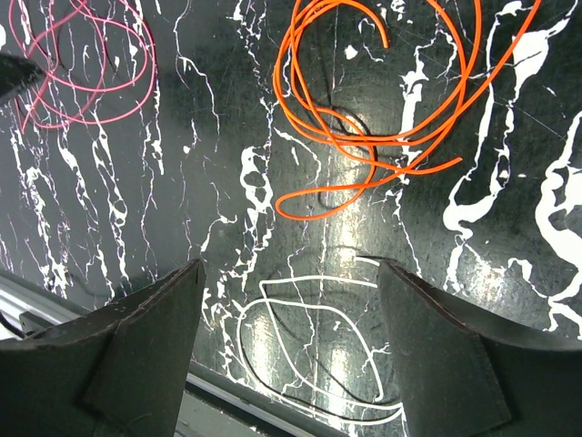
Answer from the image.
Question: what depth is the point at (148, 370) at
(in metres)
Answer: Around 0.092 metres.

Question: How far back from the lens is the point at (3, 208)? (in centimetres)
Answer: Around 44.0 centimetres.

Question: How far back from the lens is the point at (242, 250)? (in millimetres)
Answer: Around 261 millimetres.

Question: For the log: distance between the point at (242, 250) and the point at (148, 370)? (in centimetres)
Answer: Around 16.9 centimetres.

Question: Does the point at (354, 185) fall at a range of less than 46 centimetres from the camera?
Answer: Yes.

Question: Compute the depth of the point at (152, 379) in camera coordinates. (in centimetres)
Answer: Around 9.5 centimetres.

